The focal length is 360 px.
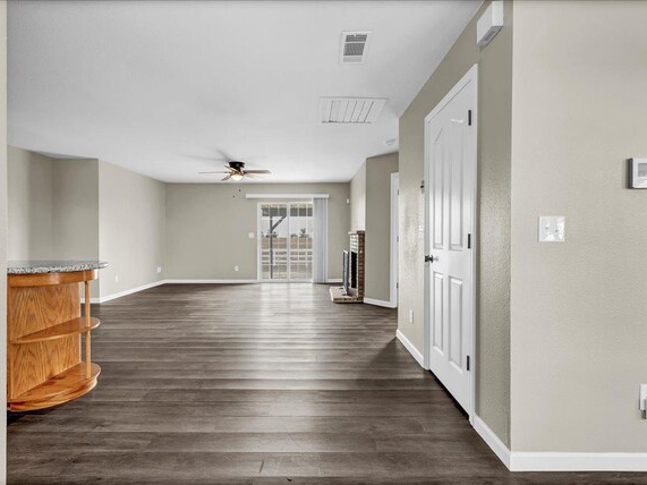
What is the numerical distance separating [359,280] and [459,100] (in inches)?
168

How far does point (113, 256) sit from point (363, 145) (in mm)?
4906

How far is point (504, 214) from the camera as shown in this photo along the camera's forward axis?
1880 millimetres

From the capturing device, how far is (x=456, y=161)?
250cm

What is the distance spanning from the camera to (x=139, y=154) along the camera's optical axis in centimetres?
574

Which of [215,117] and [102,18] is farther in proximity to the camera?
[215,117]

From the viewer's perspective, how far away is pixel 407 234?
3834 mm

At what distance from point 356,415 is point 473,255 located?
4.12ft

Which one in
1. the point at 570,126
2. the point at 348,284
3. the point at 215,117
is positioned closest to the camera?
the point at 570,126

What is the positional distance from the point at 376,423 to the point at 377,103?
287 centimetres

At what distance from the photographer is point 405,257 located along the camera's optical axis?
388 centimetres

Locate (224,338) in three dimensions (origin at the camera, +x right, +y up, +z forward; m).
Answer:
(-1.13, -1.09, 4.11)

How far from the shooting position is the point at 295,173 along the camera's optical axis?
7.58 meters

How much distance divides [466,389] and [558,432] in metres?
0.58

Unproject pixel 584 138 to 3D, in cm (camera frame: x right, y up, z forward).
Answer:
(127, 51, 181)

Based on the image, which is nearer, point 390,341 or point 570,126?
point 570,126

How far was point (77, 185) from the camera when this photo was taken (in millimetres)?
6051

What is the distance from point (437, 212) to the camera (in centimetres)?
286

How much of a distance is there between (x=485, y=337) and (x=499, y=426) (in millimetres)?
457

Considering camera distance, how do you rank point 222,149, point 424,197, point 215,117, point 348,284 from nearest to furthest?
1. point 424,197
2. point 215,117
3. point 222,149
4. point 348,284

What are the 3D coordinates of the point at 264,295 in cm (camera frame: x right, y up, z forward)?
(-117, -104, 715)

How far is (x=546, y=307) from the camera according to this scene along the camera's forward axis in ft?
5.96

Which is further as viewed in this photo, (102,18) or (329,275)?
(329,275)
